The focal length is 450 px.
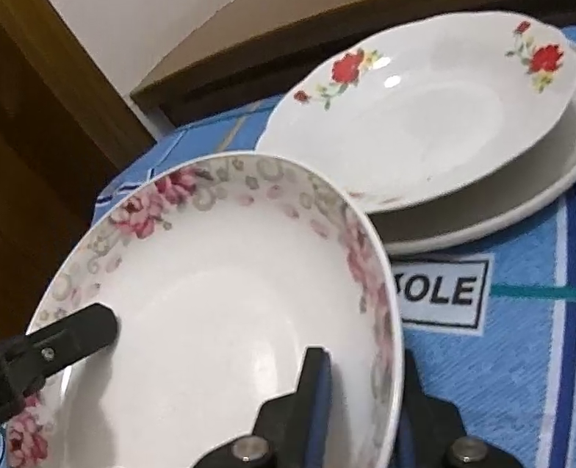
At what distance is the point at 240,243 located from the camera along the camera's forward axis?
7.00 inches

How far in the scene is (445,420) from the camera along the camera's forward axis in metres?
0.085

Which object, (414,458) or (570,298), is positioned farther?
(570,298)

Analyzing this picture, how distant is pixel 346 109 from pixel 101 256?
0.168 metres

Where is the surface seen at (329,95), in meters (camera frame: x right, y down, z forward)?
(0.025, -0.088, 0.275)

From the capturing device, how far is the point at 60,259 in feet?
2.058

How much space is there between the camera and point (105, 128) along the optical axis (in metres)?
0.474

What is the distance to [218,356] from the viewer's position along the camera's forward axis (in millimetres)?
158

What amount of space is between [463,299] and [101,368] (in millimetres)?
154

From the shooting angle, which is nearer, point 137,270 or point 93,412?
point 93,412

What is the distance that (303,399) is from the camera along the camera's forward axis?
9.7 centimetres

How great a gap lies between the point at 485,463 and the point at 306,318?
84 millimetres

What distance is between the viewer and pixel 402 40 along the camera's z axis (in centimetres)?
26.9

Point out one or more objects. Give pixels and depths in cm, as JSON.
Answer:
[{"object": "rose-patterned plate", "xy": [427, 115], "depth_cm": 23.5}]

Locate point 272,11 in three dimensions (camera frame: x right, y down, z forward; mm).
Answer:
(-22, -231, 429)

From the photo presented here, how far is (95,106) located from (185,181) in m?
0.350

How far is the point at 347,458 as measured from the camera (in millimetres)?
106

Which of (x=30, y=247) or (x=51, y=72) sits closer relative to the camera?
(x=51, y=72)
